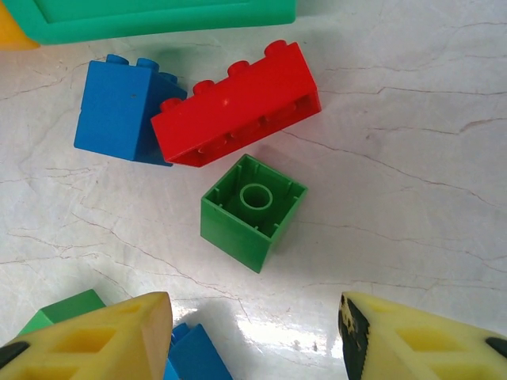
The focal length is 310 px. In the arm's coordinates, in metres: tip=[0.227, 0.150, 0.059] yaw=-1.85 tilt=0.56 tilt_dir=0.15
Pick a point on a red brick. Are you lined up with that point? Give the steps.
Red brick: at (238, 103)
Where the gripper would land: (282, 273)
Offset right in the picture ≈ -0.009 m
Offset up in the picture ≈ 0.068 m
Picture right, in the arm's axes = (cos(yaw), sin(yaw)) = (cos(-1.85), sin(-1.85)) = (-0.276, -0.961)
Picture up, in the arm's axes = (-sin(yaw), cos(yaw)) = (0.961, -0.276)
Move = offset right * picture right + offset up * picture up = -0.009 * (-0.276, -0.961) + 0.068 * (0.961, -0.276) = (0.068, -0.010) m
New position = tip + move = (0.227, 0.150) + (0.068, -0.010) = (0.295, 0.140) m
Distance to move = sqrt(0.068^2 + (-0.010)^2) = 0.069 m
Lined up (within 0.02 m)? 0.069 >= 0.02, so no
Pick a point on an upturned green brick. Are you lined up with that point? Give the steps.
Upturned green brick: at (253, 210)
Where the gripper would land: (282, 273)
Offset right in the picture ≈ -0.006 m
Offset up in the picture ≈ 0.028 m
Picture right, in the arm's axes = (cos(yaw), sin(yaw)) = (cos(-1.85), sin(-1.85)) = (-0.276, -0.961)
Picture up, in the arm's axes = (-sin(yaw), cos(yaw)) = (0.961, -0.276)
Move = offset right * picture right + offset up * picture up = -0.006 * (-0.276, -0.961) + 0.028 * (0.961, -0.276) = (0.029, -0.002) m
New position = tip + move = (0.227, 0.150) + (0.029, -0.002) = (0.256, 0.148) m
Distance to move = sqrt(0.029^2 + (-0.002)^2) = 0.029 m
Lined up (within 0.02 m)? 0.029 >= 0.02, so no
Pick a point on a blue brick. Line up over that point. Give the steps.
Blue brick: at (122, 107)
Where the gripper would land: (282, 273)
Offset right in the picture ≈ -0.059 m
Offset up in the picture ≈ 0.072 m
Picture right, in the arm's axes = (cos(yaw), sin(yaw)) = (cos(-1.85), sin(-1.85)) = (-0.276, -0.961)
Picture up, in the arm's axes = (-sin(yaw), cos(yaw)) = (0.961, -0.276)
Move = offset right * picture right + offset up * picture up = -0.059 * (-0.276, -0.961) + 0.072 * (0.961, -0.276) = (0.085, 0.037) m
New position = tip + move = (0.227, 0.150) + (0.085, 0.037) = (0.312, 0.187) m
Distance to move = sqrt(0.085^2 + 0.037^2) = 0.093 m
Already lined up (within 0.02 m)? 0.093 >= 0.02, so no
